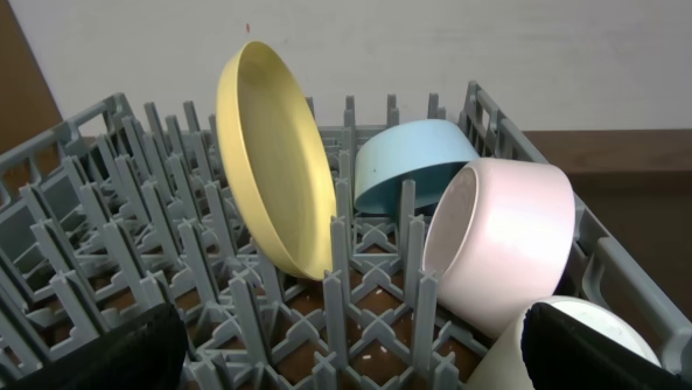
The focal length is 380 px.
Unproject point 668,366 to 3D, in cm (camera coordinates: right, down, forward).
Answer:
(14.8, 7.9, 17.3)

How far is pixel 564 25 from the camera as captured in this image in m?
0.510

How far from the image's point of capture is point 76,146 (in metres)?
0.434

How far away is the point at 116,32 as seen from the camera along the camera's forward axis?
1.837 ft

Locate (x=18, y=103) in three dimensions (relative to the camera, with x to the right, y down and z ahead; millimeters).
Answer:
(-492, -137, 564)

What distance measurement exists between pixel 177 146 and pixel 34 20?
332 millimetres

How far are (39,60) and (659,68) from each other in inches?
36.64

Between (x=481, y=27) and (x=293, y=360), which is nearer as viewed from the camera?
(x=293, y=360)

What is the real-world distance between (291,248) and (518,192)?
16.6cm

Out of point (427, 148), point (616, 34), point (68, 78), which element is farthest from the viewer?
point (68, 78)

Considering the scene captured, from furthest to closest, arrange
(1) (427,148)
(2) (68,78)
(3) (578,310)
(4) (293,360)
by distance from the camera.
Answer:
(2) (68,78)
(1) (427,148)
(4) (293,360)
(3) (578,310)

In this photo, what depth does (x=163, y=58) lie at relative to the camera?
574mm

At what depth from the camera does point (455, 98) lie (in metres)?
0.571

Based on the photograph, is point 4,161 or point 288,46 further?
point 288,46

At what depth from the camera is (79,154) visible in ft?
1.446

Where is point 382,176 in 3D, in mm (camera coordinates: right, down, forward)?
(29, -14, 304)

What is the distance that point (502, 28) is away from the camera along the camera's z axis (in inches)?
20.40

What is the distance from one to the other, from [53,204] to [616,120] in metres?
0.751

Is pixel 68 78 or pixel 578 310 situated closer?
pixel 578 310

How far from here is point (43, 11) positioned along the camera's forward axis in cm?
55.2

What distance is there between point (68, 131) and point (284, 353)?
0.367 m

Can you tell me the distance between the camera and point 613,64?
0.529 metres

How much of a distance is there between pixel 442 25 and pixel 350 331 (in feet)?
1.423
